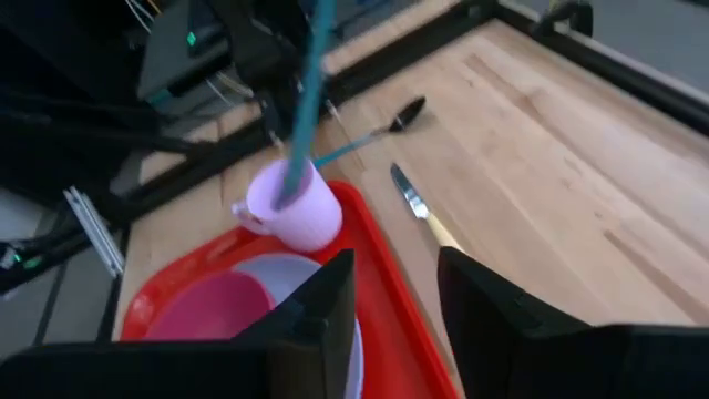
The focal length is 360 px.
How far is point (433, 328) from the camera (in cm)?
34.0
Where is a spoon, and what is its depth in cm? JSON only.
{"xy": [404, 116], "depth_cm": 51.4}
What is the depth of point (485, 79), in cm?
52.1
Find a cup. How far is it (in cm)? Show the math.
Location: (304, 223)
Edge pixels: (256, 177), (333, 239)
Size in the image = √((333 − 256)² + (239 − 177)²) = 99 px
Physical size ≈ 11.7 cm
Distance from the camera = focal length × physical size / size in the image = 360 × 11.7 / 99 = 42.5 cm
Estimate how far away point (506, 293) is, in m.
0.073
